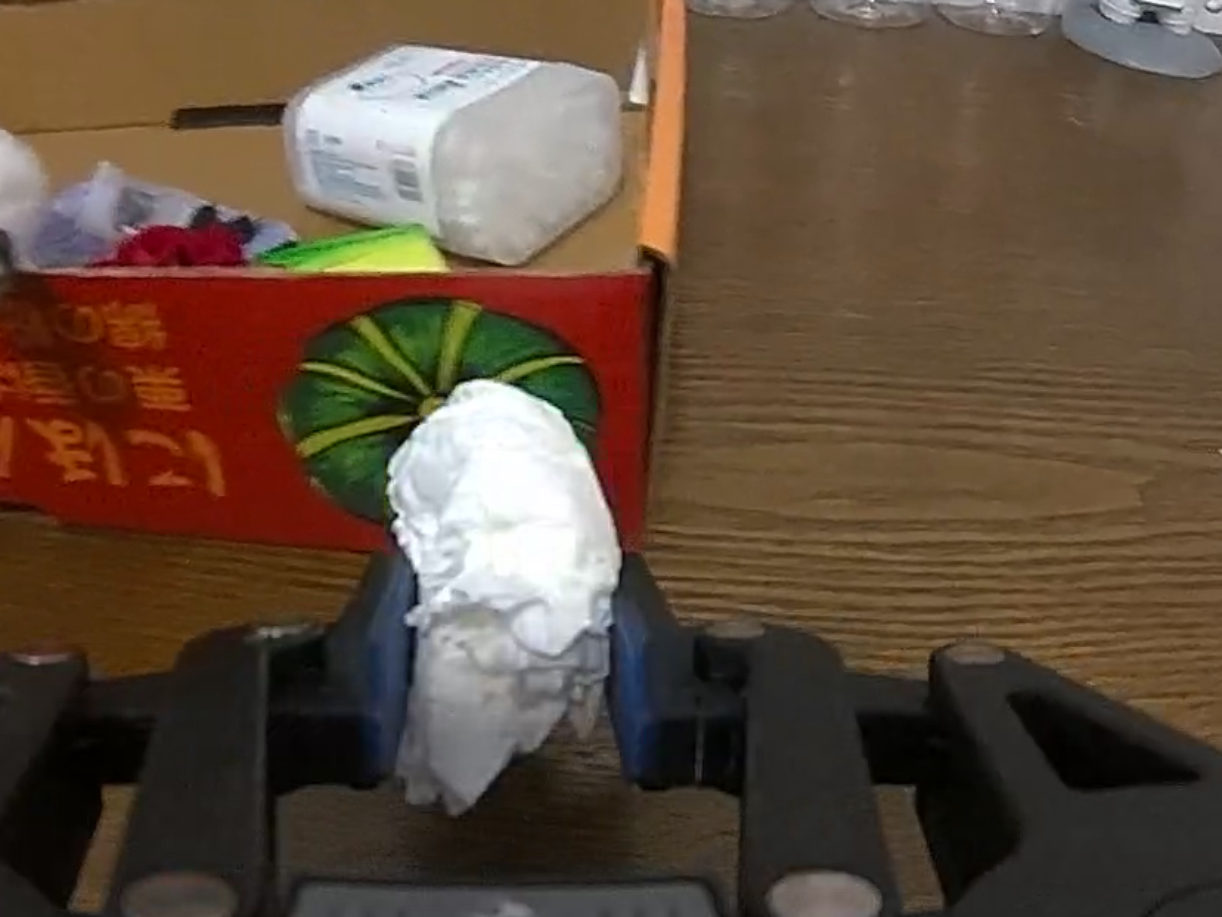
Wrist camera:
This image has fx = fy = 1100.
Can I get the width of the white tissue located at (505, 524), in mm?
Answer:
22 mm
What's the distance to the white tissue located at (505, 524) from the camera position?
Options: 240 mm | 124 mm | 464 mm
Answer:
124 mm
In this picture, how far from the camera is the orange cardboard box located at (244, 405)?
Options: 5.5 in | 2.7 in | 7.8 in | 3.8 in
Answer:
7.8 in
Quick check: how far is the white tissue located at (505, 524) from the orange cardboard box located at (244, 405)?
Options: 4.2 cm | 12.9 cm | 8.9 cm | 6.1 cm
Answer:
8.9 cm
